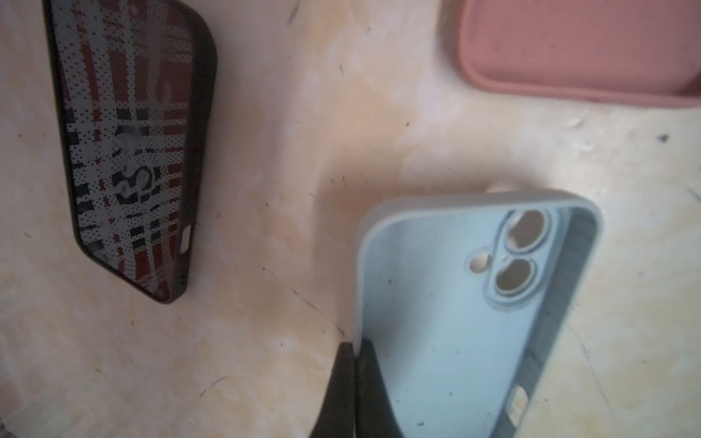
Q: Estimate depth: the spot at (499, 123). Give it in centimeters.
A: 8.3 centimeters
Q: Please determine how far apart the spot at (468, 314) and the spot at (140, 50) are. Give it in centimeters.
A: 16.1 centimeters
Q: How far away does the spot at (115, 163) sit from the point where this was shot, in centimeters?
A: 12.0 centimeters
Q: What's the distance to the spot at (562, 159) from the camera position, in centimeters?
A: 8.2 centimeters
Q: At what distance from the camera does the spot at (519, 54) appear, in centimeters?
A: 7.3 centimeters
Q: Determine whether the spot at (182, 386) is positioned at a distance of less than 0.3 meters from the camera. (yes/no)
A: Yes
